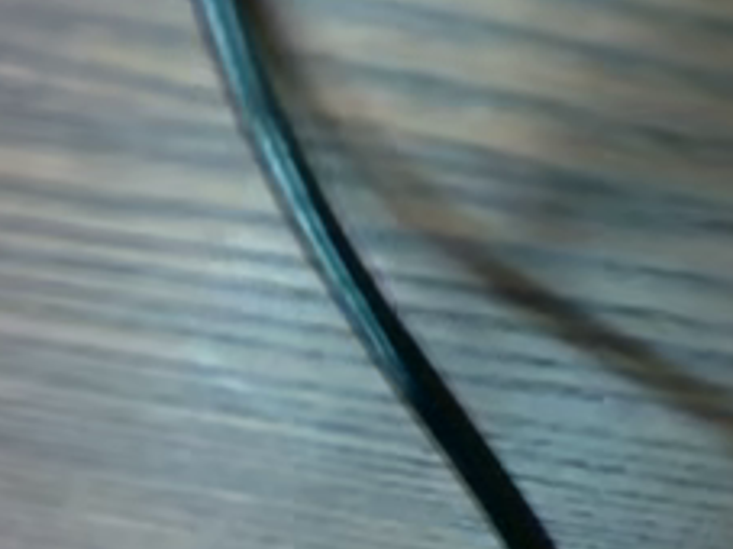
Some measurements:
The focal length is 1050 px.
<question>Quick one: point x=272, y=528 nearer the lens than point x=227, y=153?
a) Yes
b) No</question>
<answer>b) No</answer>
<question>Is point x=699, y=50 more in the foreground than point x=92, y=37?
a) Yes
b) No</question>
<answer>a) Yes</answer>
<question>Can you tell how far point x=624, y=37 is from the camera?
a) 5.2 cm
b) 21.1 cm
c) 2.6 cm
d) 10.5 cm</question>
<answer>d) 10.5 cm</answer>
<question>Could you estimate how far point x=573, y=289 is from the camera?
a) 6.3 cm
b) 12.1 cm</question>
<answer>b) 12.1 cm</answer>
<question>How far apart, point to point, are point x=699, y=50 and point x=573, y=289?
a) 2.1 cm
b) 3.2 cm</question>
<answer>b) 3.2 cm</answer>
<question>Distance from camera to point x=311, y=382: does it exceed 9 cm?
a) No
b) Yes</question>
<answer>b) Yes</answer>
